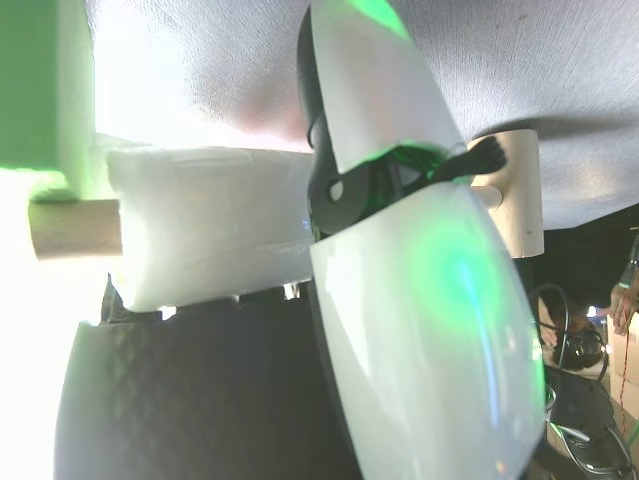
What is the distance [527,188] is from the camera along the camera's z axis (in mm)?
166

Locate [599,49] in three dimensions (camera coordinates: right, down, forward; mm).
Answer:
(101, -75, 107)

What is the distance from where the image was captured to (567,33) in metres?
0.099

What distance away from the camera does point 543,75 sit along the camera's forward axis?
12.1 centimetres

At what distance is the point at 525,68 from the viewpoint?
11.7 cm

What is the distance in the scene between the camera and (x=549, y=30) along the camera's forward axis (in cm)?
9.8

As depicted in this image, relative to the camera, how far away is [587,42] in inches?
4.07

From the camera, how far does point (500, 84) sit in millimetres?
126

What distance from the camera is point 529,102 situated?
5.54 inches

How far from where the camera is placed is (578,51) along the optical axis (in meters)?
0.108
